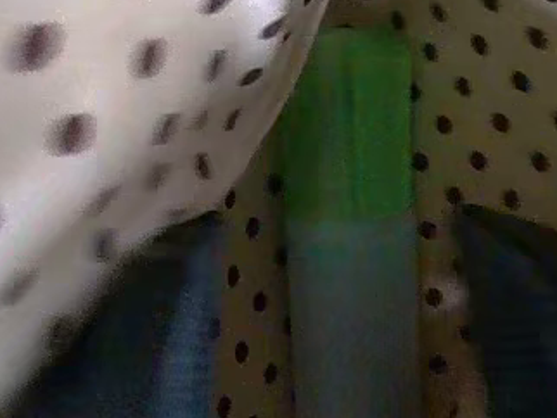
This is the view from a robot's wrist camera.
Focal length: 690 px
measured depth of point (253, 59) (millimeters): 95
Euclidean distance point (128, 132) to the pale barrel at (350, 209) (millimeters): 56
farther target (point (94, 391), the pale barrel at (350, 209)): pale barrel at (350, 209)
